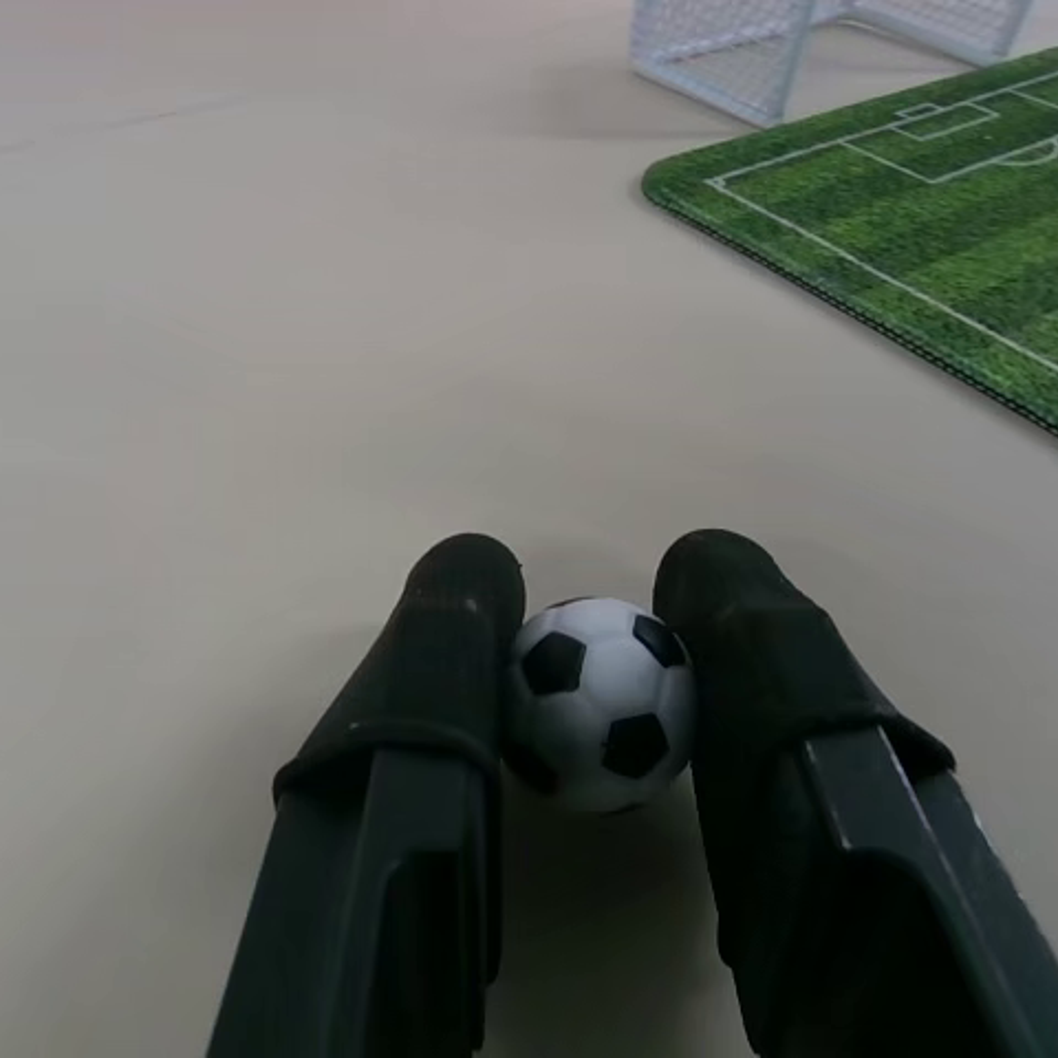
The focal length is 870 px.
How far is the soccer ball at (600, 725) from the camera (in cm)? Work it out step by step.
Real size ≈ 2.0 cm
Endpoints: (600, 600), (600, 812)
Size in the image = 812 - 600 = 212 px
Depth = focal length * real size / size in the image = 870 * 2.0 / 212 = 8.2 cm
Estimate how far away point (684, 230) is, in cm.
19.7
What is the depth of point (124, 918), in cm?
8.5
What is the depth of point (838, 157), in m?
0.225
